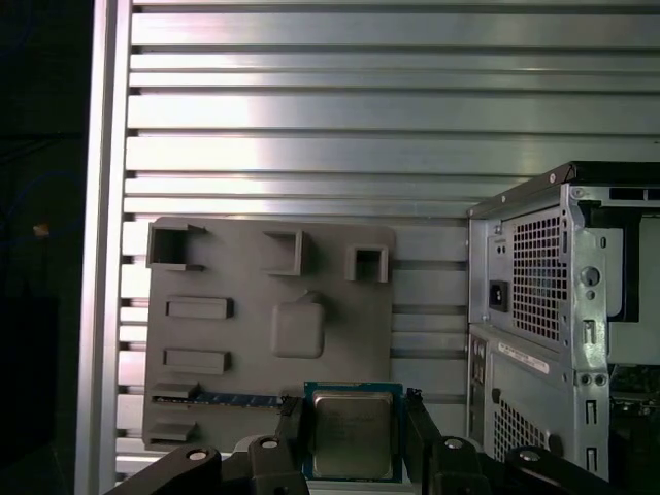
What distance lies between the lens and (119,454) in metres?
0.371

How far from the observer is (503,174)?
0.369 metres

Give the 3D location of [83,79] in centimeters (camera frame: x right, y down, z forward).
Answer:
(-77.1, -53.8, 125.6)

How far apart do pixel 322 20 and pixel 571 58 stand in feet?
0.764

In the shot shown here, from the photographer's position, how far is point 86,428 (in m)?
0.370

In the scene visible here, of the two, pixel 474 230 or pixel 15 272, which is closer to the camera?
pixel 474 230

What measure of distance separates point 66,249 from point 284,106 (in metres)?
1.162

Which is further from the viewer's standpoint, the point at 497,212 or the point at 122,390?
the point at 122,390

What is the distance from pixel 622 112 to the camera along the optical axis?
368 millimetres

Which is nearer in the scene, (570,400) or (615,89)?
(570,400)

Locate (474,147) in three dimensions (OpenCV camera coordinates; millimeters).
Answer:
(132, -95, 370)

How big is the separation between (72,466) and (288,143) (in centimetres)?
133.4

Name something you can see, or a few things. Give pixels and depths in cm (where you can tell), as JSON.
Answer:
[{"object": "grey tray", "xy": [269, 299]}, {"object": "cpu", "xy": [353, 434], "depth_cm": 14.6}]

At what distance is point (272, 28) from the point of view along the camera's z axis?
1.246 ft

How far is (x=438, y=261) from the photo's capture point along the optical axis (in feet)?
1.207

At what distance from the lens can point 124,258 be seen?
380 millimetres

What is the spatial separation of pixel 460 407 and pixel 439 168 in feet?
0.708

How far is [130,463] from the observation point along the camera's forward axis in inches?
14.52
